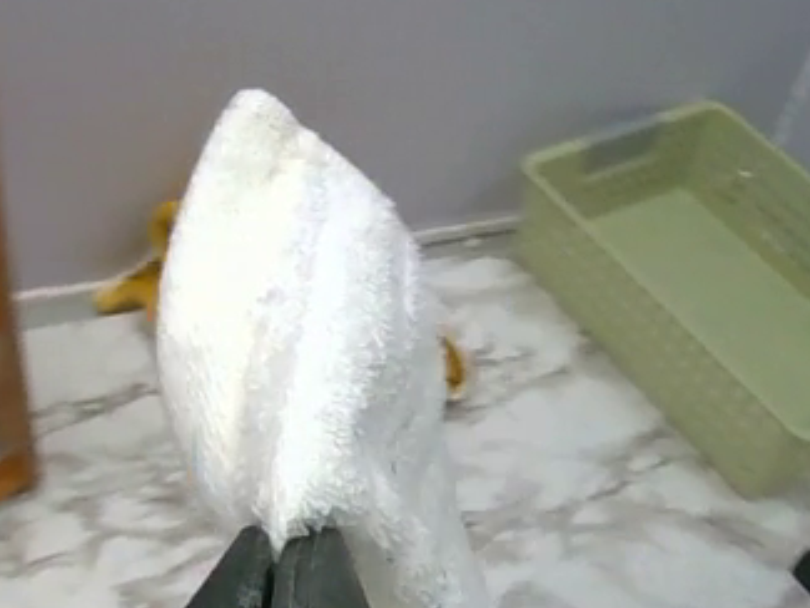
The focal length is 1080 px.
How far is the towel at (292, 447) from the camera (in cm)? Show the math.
True span ≈ 3.8 cm
Opposite edges: (193, 478), (443, 400)
Span in pixels = sqrt((443 - 193)^2 + (478 - 400)^2) = 262 px
Depth = focal length * true span / span in pixels = 1080 * 3.8 / 262 = 15.7 cm
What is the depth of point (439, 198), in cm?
83.9
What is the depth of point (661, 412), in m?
0.76
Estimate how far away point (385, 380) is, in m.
0.15
